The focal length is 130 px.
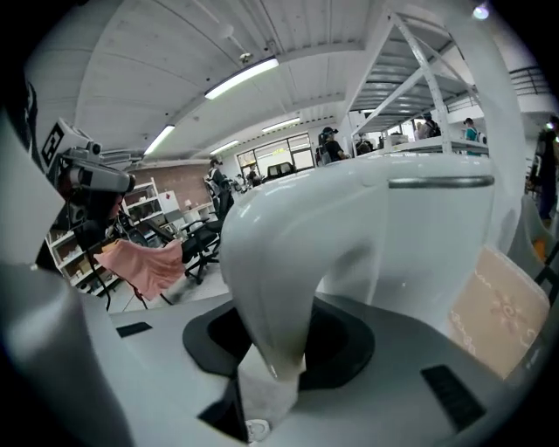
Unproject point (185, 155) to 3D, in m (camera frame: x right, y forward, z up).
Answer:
(-3.676, 4.125, 2.661)

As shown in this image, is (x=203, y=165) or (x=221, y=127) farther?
(x=203, y=165)

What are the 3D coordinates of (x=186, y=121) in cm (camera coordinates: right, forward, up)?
(-224.9, 227.7, 245.8)

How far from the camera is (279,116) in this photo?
3.276m

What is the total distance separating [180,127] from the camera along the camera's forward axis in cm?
235.8

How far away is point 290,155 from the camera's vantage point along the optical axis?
16.798 ft

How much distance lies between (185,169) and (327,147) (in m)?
5.146

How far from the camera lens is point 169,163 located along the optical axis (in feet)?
11.792

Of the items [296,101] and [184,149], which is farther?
[184,149]

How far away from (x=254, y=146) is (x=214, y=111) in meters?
2.722

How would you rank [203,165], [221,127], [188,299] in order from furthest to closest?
[203,165] > [221,127] > [188,299]

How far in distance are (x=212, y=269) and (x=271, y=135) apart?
5259 mm

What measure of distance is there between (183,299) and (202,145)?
4.863 meters

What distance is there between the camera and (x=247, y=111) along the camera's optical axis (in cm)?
277.4

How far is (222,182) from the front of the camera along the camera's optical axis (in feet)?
6.575

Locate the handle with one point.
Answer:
[261, 262]

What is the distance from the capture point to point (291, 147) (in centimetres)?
499.8

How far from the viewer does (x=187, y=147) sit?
3.528 meters
